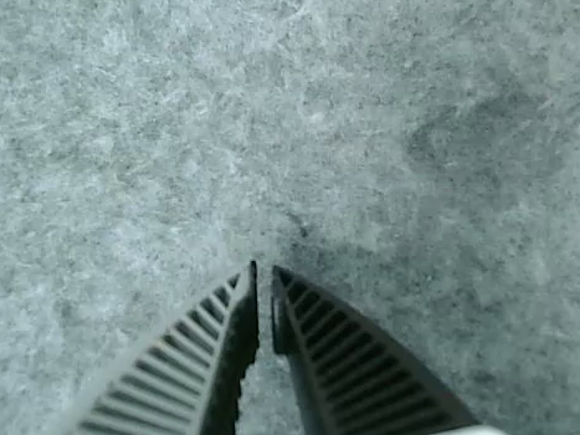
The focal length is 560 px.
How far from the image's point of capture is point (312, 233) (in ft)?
0.555

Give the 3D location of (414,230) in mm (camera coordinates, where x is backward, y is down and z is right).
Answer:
(-166, 4, 37)

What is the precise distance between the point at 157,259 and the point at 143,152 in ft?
0.108

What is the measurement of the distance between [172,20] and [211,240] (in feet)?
0.227

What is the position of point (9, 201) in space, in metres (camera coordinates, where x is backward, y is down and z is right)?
(-0.177, -0.005, -0.086)

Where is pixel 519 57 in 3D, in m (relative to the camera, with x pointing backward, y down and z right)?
(-0.168, -0.048, 0.069)

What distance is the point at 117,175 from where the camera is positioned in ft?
0.574

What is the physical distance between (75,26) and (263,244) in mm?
90

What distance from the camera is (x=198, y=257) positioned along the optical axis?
0.172 m

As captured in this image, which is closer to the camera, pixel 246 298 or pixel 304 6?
pixel 246 298

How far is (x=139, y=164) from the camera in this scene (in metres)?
0.175

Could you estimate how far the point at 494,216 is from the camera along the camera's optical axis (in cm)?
16.4

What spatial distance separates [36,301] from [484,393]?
13.5 centimetres

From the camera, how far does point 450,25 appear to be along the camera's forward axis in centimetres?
17.0

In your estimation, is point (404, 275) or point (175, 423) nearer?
point (175, 423)

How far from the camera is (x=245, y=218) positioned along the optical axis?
0.171 metres

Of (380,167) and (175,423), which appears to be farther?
(380,167)

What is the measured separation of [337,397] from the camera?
9.3 cm

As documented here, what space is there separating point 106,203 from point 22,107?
0.129ft

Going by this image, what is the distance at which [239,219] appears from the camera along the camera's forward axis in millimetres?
171

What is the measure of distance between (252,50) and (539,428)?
0.453ft
